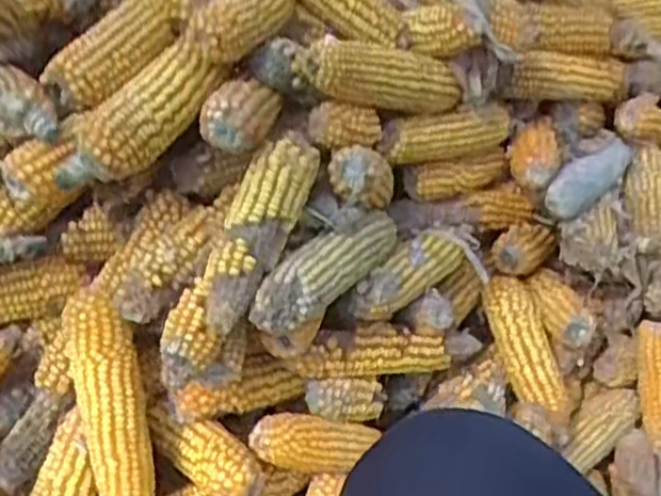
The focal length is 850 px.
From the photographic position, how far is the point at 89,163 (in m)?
0.568

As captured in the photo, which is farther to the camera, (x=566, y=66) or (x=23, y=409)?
(x=566, y=66)

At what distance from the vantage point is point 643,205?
851 mm

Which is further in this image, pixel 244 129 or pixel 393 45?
pixel 393 45

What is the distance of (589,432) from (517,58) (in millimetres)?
393

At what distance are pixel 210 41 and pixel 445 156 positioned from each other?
260 millimetres

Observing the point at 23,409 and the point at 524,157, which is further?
the point at 524,157

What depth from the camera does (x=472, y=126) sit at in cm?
75.2

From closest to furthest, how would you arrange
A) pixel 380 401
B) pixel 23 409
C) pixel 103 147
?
pixel 103 147, pixel 23 409, pixel 380 401

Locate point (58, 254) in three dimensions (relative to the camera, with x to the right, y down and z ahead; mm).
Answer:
(-225, 5, 707)

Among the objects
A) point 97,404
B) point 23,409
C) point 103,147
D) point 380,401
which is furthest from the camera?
point 380,401

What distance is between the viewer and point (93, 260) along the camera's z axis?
0.714 m

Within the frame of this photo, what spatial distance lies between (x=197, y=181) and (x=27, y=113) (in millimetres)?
144

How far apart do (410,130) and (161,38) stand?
22.0cm

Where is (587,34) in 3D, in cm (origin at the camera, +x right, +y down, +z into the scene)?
(22.5, -18.6, 73.2)

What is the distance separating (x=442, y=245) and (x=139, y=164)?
0.984 ft

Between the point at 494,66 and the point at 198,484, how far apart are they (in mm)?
417

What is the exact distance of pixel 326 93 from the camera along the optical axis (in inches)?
25.42

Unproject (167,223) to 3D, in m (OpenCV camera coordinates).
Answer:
(-0.128, -0.019, 0.672)

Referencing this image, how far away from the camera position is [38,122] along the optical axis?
23.15 inches

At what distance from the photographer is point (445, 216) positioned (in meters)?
0.806

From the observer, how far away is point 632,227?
83.6 cm

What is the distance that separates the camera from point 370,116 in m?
0.675
